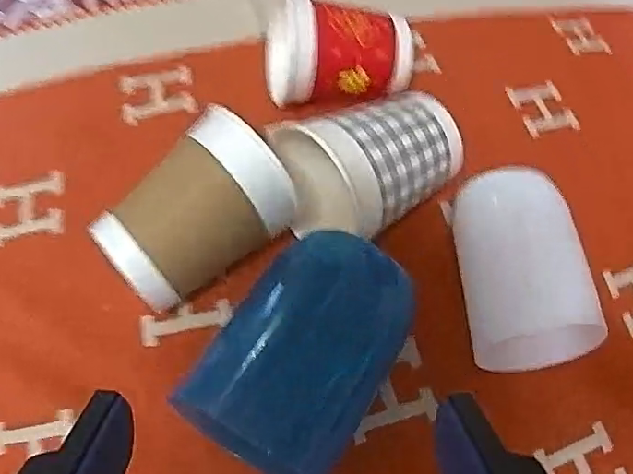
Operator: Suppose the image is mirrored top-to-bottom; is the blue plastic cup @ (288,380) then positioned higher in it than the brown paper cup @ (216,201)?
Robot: yes
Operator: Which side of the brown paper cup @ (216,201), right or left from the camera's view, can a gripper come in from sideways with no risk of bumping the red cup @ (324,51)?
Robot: left
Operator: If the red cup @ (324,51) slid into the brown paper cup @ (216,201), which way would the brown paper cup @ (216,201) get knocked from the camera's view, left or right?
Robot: left
